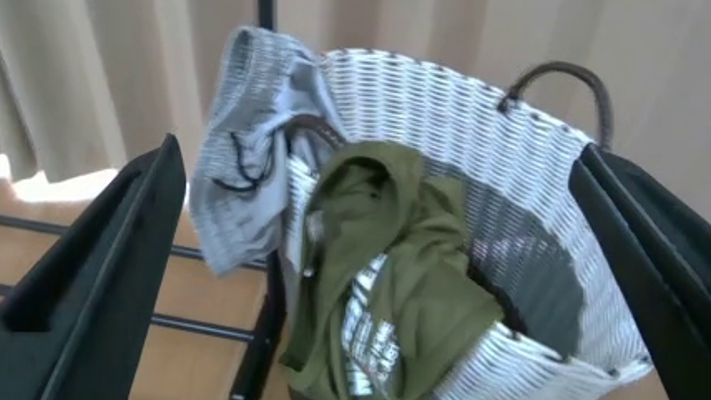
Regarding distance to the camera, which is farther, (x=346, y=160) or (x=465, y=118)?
(x=465, y=118)

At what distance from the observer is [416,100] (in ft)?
2.387

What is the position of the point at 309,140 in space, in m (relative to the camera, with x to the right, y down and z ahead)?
(-0.040, -0.053, 0.471)

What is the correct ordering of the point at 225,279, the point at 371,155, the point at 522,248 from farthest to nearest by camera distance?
1. the point at 225,279
2. the point at 522,248
3. the point at 371,155

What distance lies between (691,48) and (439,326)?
0.754m

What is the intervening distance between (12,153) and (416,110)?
0.821 meters

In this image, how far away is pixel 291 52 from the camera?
46.8 centimetres

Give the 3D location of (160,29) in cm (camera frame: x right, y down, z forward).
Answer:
(-32.1, -28.3, 87.3)

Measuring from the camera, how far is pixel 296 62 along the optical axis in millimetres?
467

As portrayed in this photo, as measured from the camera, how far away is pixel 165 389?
29.62 inches

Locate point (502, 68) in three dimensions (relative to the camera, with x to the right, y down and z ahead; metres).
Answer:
(0.241, -0.216, 0.884)

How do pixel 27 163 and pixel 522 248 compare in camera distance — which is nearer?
pixel 522 248

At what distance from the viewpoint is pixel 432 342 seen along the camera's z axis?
0.371m

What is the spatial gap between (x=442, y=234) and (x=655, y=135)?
74.8cm

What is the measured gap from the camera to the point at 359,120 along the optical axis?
0.781 m

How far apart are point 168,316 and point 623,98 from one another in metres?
0.829

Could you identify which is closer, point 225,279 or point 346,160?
point 346,160

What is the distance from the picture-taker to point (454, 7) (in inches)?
32.34

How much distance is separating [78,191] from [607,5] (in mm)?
997

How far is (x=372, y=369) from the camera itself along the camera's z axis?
0.396m

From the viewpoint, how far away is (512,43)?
856 millimetres

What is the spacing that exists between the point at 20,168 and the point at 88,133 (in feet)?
0.560

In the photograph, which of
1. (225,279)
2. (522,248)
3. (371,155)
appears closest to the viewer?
(371,155)
